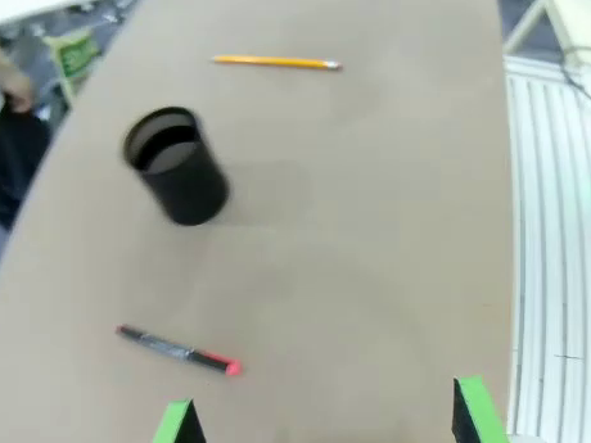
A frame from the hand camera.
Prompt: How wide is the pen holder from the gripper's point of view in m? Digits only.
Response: 0.069

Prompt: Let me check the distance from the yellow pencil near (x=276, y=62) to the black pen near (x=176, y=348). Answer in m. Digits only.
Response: 0.388

